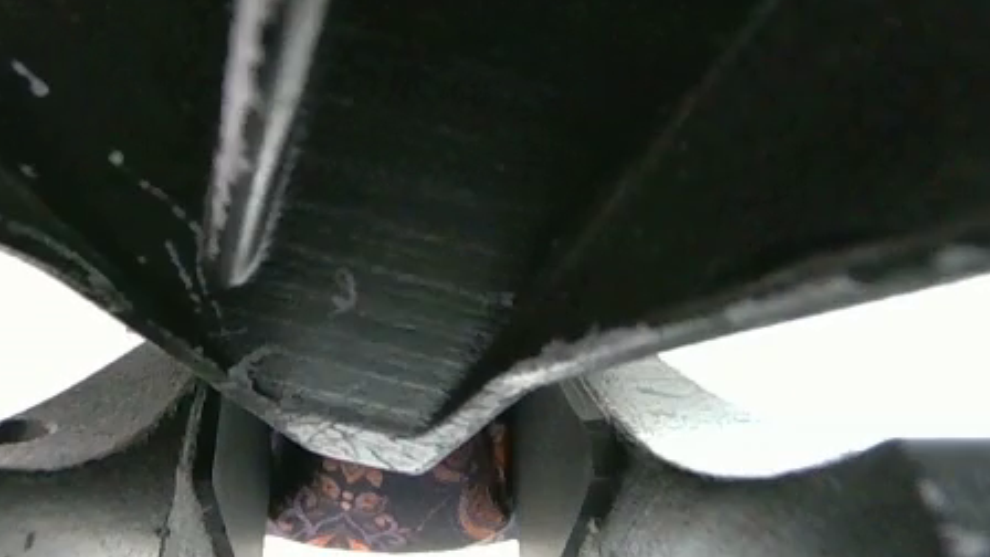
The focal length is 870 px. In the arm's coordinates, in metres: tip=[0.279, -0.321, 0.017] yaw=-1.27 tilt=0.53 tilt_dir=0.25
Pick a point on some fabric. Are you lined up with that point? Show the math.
Fabric: at (328, 502)
Where the gripper would land: (391, 234)
Offset right in the image ≈ -0.010 m
Offset up in the image ≈ -0.019 m
Image right, in the arm's axes = (cos(yaw), sin(yaw)) = (cos(-1.27), sin(-1.27)) = (0.296, -0.955)
Image up, in the arm's axes = (-sin(yaw), cos(yaw)) = (0.955, 0.296)
Move = offset right * image right + offset up * image up = -0.010 * (0.296, -0.955) + (-0.019) * (0.955, 0.296) = (-0.021, 0.004) m
Target = tip + move = (0.279, -0.321) + (-0.021, 0.004) = (0.258, -0.317) m
Length of the move = sqrt((-0.021)^2 + 0.004^2) = 0.021 m
Lined up (within 0.02 m)? 0.021 >= 0.02, so no
